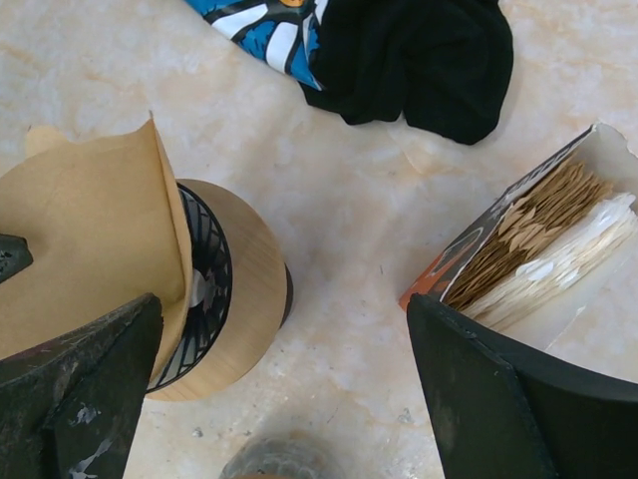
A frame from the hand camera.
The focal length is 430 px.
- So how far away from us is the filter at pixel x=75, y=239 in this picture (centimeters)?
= 15.3
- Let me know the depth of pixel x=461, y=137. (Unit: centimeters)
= 36.1
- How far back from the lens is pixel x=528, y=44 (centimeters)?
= 38.0
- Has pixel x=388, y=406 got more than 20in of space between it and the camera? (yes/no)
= no
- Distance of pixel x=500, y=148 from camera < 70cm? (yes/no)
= yes
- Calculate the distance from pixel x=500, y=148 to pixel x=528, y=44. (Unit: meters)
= 0.097
